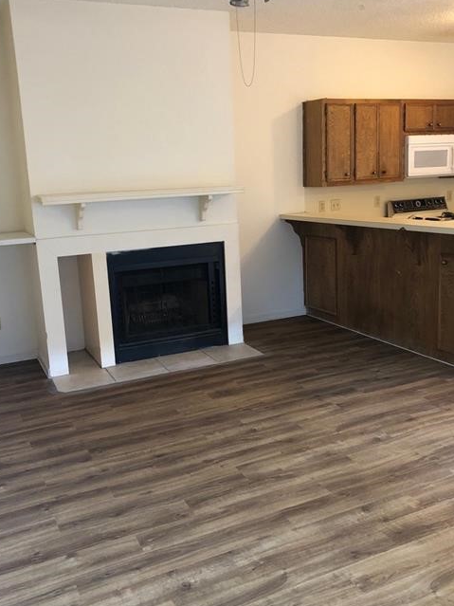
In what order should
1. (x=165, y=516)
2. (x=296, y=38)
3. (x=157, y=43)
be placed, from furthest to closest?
(x=296, y=38) → (x=157, y=43) → (x=165, y=516)

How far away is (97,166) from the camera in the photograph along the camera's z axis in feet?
13.7

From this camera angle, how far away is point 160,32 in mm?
4194

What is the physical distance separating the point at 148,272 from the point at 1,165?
1379 mm

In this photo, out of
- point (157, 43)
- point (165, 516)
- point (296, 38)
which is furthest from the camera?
point (296, 38)

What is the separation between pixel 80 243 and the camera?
4191 mm

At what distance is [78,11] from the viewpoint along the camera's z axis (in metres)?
3.92

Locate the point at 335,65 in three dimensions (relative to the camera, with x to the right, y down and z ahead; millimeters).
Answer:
(1032, -2243, 5401)

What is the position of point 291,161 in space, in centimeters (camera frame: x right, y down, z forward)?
(61, -133, 540)

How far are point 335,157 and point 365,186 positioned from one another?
0.66 meters

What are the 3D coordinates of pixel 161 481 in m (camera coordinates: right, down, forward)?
(-0.31, 0.85, 2.77)

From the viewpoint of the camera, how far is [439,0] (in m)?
4.15

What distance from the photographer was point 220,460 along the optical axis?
2.93m

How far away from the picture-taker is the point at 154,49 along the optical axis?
13.8 ft

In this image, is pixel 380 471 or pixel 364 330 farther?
pixel 364 330

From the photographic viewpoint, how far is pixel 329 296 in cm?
535

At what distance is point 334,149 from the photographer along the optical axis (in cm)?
519

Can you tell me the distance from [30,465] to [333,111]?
3869 millimetres

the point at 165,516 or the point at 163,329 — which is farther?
the point at 163,329

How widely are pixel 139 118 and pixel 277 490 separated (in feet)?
9.47

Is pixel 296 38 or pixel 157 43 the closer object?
pixel 157 43

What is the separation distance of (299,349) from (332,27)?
2.78 meters

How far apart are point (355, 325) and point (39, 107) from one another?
10.1 ft
